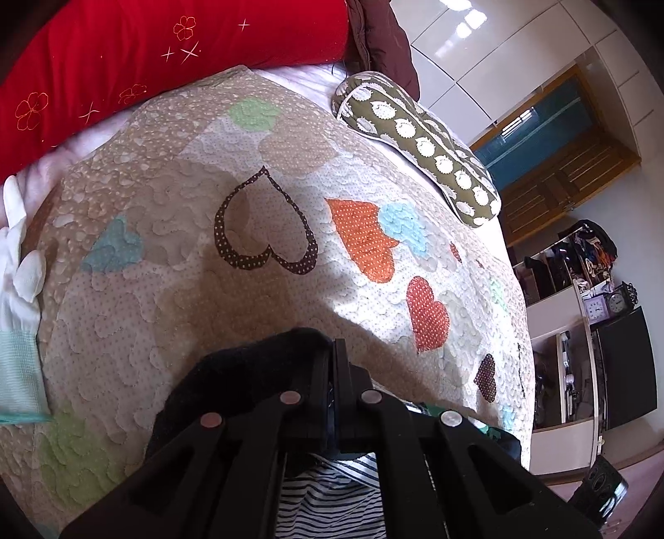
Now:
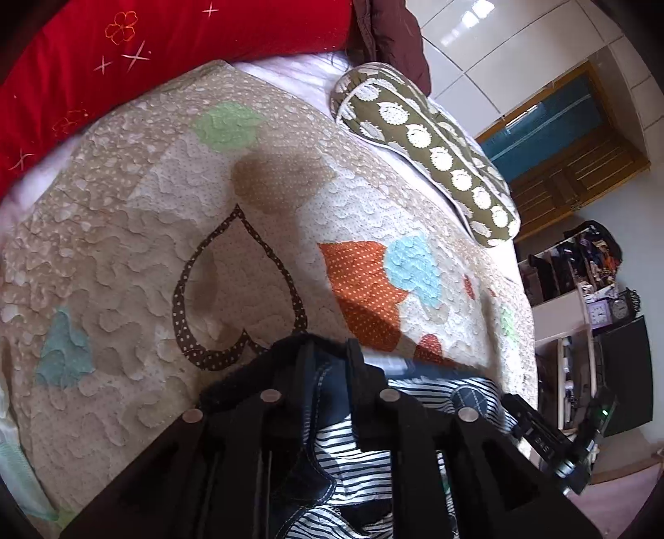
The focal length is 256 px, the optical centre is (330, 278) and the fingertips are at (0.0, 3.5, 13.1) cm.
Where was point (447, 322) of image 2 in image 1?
[436, 272]
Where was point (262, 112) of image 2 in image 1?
[279, 107]
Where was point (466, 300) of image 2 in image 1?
[452, 260]
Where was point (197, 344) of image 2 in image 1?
[232, 249]
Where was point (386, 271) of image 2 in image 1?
[380, 224]
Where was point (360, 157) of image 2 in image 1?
[357, 144]
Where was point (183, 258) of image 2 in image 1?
[223, 194]
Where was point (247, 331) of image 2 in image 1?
[271, 246]
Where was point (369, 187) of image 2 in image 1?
[364, 165]
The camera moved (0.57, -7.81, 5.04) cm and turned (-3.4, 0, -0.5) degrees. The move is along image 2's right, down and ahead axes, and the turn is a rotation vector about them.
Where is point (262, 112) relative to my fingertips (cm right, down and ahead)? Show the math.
In image 1: (279, 107)
Lens distortion: too large to triangulate
Depth by eye ~ 24.1 cm
Right of the camera ~ -7.8 cm
Down from the camera ~ -19.1 cm
From the fingertips = (right, down, depth) - fingertips = (-7.8, -19.1, 24.1) - (0.0, 3.5, 13.1) = (-7.8, -22.6, 11.0) cm
If I closed now, would that point be between the fingertips? no
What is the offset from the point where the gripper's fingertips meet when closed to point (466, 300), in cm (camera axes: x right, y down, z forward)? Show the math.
In image 1: (452, 260)
Lens distortion: too large to triangulate
Depth by eye ~ 31.9 cm
Right of the camera ~ 19.0 cm
Down from the camera ~ 3.0 cm
From the fingertips = (right, down, depth) - fingertips = (19.0, 3.0, 31.9) - (0.0, 3.5, 13.1) = (19.0, -0.5, 18.8) cm
If I closed now, would that point be between the fingertips? no
